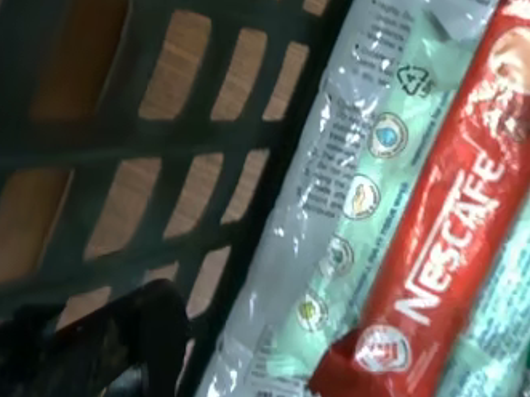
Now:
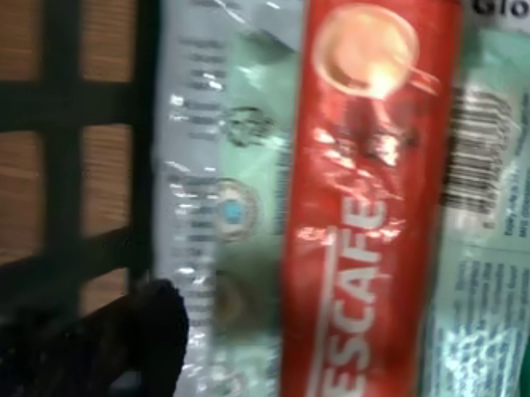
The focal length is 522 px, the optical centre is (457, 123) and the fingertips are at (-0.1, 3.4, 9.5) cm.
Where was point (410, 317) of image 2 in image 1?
[492, 249]
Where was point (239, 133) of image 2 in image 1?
[411, 85]
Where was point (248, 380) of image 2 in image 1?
[355, 256]
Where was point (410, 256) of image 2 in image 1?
[507, 208]
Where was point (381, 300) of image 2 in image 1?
[480, 230]
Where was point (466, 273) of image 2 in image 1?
out of view
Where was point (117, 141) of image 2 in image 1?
[301, 58]
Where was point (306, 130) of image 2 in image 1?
[465, 99]
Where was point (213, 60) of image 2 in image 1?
[390, 22]
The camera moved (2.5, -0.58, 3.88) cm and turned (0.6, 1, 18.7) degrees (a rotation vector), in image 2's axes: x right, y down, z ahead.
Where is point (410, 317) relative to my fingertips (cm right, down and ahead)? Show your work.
Same point in image 1: (492, 249)
Lens distortion: small
Without the rotation = (492, 249) rotated by (-0.6, -1, -18.7) degrees = (523, 238)
Parallax in x = 523 - 410 = 113 px
Pixels from centre = 523 - 457 = 66 px
Depth = (focal length × move right - pixels from centre × move ahead) / parallax = (522 × 2.5 - 66 × 3.88) / 113 = (1305 - 256.08) / 113 = 1048.92 / 113 = 9.3 cm
Right of the camera = (x - centre x) × depth / focal length = (410 - 457) × 9.3 / 522 = -0.8 cm
Down from the camera = (y - centre y) × depth / focal length = (317 - 123) × 9.3 / 522 = 3.5 cm
From the fingertips = (right, down, depth) - fingertips = (-0.8, 3.5, 9.3) - (-0.1, 3.4, 9.5) = (-0.7, 0.1, -0.2) cm
Would closing now pinch that exact spot? yes
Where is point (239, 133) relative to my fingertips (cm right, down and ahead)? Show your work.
Same point in image 1: (411, 85)
Lens distortion: small
Without the rotation = (411, 85) rotated by (-0.6, -1, -18.7) degrees = (393, 109)
Parallax in x = 393 - 239 = 154 px
Pixels from centre = 393 - 457 = -64 px
Depth = (focal length × move right - pixels from centre × move ahead) / parallax = (522 × 2.5 - (-64) × 3.88) / 154 = (1305 - (-248.32)) / 154 = 1553.32 / 154 = 10.1 cm
Right of the camera = (x - centre x) × depth / focal length = (239 - 457) × 10.1 / 522 = -4.2 cm
Down from the camera = (y - centre y) × depth / focal length = (133 - 123) × 10.1 / 522 = 0.2 cm
From the fingertips = (right, down, depth) - fingertips = (-4.2, 0.2, 10.1) - (-0.1, 3.4, 9.5) = (-4.1, -3.2, 0.6) cm
Would closing now pinch that exact spot? no
